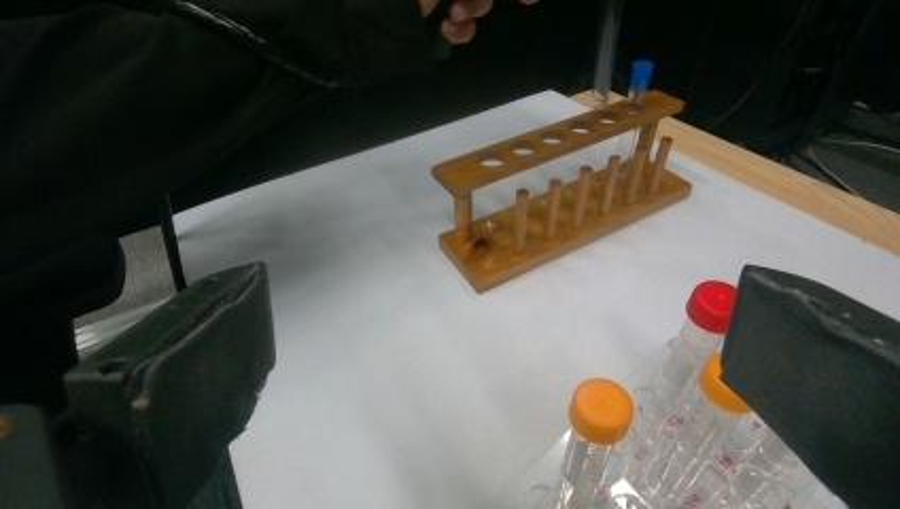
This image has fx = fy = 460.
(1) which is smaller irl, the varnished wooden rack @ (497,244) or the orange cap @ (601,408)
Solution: orange cap
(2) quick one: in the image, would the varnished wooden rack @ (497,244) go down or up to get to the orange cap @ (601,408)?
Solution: down
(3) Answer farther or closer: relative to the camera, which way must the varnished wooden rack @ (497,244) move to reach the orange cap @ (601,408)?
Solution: closer
